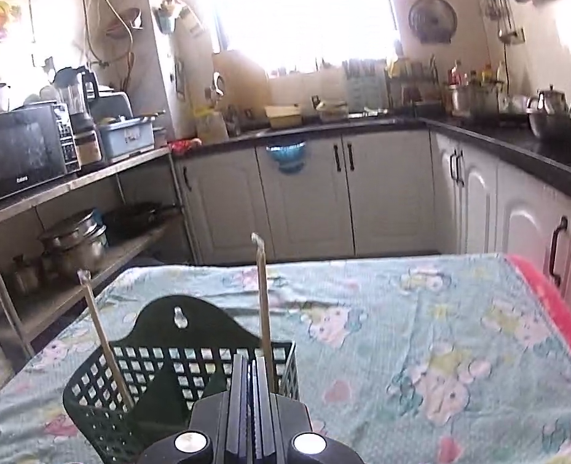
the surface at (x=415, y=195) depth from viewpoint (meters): 1.718
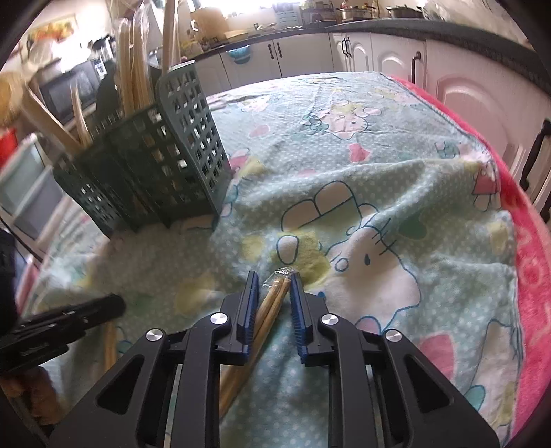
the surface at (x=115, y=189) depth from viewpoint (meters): 0.153
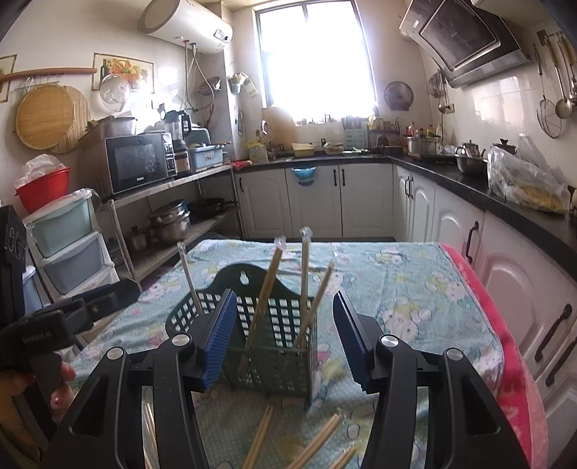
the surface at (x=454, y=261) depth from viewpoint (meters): 0.471
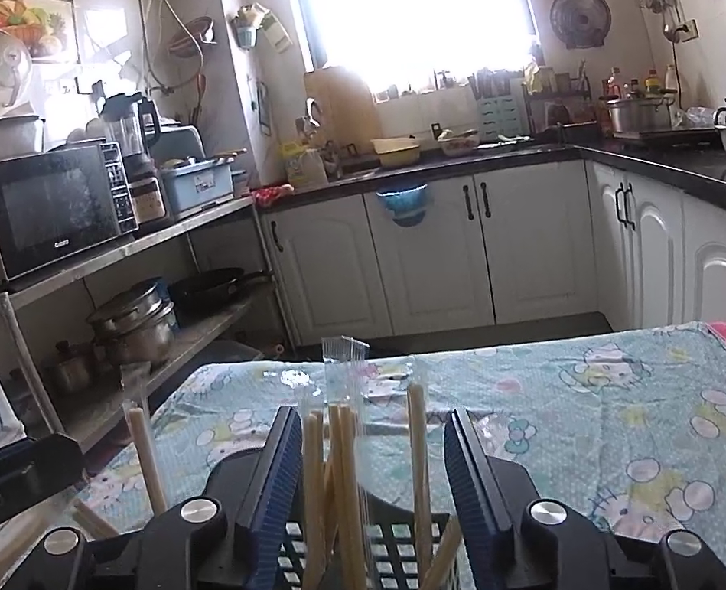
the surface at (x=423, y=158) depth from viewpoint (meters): 1.978
